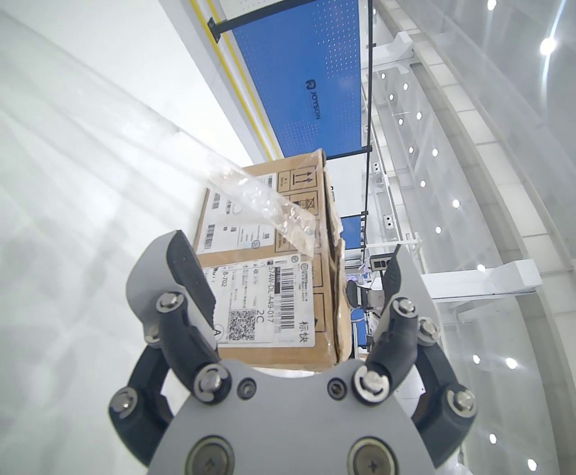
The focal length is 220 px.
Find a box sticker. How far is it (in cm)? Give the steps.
Pixel: (264, 299)
Opposite edges: (257, 259), (263, 347)
Size in pixels = √((263 - 257)² + (347 - 259)²) = 88 px
Actual size ≈ 8.6 cm
Depth = focal length × actual size / size in pixels = 220 × 8.6 / 88 = 21.5 cm
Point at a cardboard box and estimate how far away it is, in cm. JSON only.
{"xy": [282, 312], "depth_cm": 20.4}
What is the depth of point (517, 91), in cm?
601.8
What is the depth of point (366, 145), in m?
2.478
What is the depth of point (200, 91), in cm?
30.9
